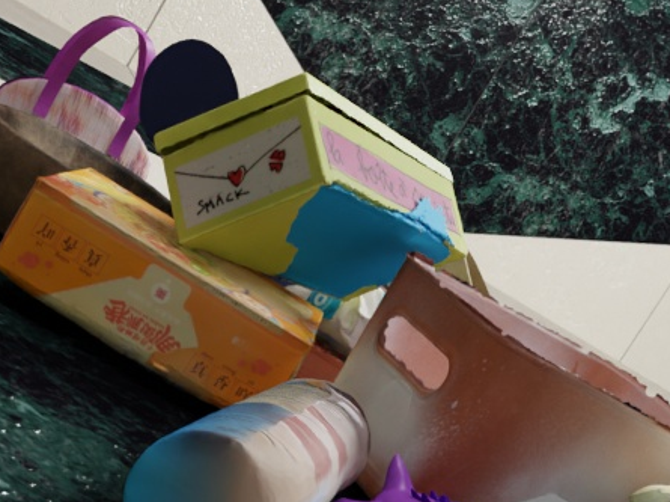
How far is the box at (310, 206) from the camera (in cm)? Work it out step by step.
Edges: (180, 244), (429, 155)
Real span ≈ 18.4 cm
Span in pixels = √((429 - 180)² + (244 - 155)²) = 264 px
Focal length ≈ 1380 px
Depth = focal length × real span / span in pixels = 1380 × 18.4 / 264 = 96.2 cm
